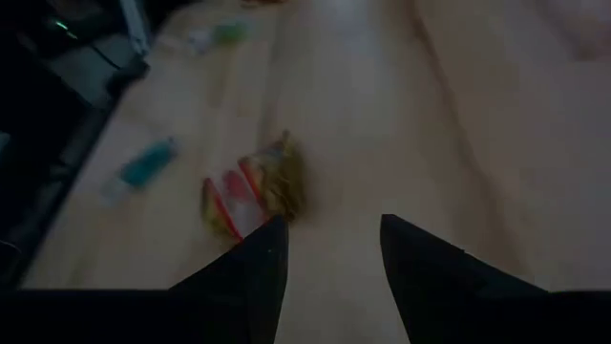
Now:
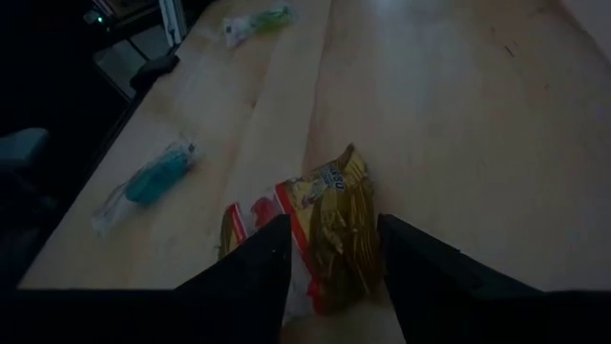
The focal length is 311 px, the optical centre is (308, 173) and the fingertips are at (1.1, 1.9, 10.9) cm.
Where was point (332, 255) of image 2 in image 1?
[274, 196]
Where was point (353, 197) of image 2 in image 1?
[289, 163]
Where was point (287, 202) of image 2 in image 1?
[247, 170]
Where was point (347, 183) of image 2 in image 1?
[285, 155]
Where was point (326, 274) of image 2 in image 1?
[271, 208]
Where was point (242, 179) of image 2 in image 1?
[213, 159]
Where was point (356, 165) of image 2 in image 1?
[290, 144]
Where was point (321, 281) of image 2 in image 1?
[268, 212]
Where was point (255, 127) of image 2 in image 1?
[219, 122]
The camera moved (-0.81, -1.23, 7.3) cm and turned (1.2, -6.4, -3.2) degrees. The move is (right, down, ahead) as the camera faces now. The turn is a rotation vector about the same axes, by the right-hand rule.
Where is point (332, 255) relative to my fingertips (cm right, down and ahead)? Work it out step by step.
In image 1: (274, 196)
Lens distortion: small
Without the rotation = (274, 196) rotated by (-1.2, 6.4, 3.2) degrees = (307, 201)
Shift in y = 201 - 255 = -54 px
Pixels from centre = 201 - 173 = 28 px
Depth = (focal length * move down - pixels from centre * move ahead) / shift = (311 * (-1.23) - 28 * 7.3) / (-54) = (-382.53 - 204.4) / (-54) = -586.93 / (-54) = 10.9 cm
Right of the camera = (x - centre x) * depth / focal length = (332 - 308) * 10.9 / 311 = 0.8 cm
Down from the camera = (y - centre y) * depth / focal length = (255 - 173) * 10.9 / 311 = 2.9 cm
From the fingertips = (right, down, depth) - fingertips = (0.8, 2.9, 10.9) - (1.1, 1.9, 10.9) = (-0.3, 1.0, 0.0) cm
Between the fingers? yes
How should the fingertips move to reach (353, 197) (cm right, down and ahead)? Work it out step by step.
In image 1: (289, 163)
Lens distortion: small
Without the rotation = (289, 163) rotated by (-1.2, 6.4, 3.2) degrees = (324, 169)
Shift in x = 324 - 353 = -29 px
Pixels from centre = 324 - 308 = 16 px
Depth = (focal length * move right - pixels from centre * move ahead) / shift = (311 * (-0.81) - 16 * 7.3) / (-29) = (-251.91 - 116.8) / (-29) = -368.71 / (-29) = 12.7 cm
Right of the camera = (x - centre x) * depth / focal length = (353 - 308) * 12.7 / 311 = 1.8 cm
Down from the camera = (y - centre y) * depth / focal length = (197 - 173) * 12.7 / 311 = 1.0 cm
From the fingertips = (right, down, depth) - fingertips = (1.8, 1.0, 12.7) - (1.1, 1.9, 10.9) = (0.7, -0.9, 1.8) cm
Between the fingers? no
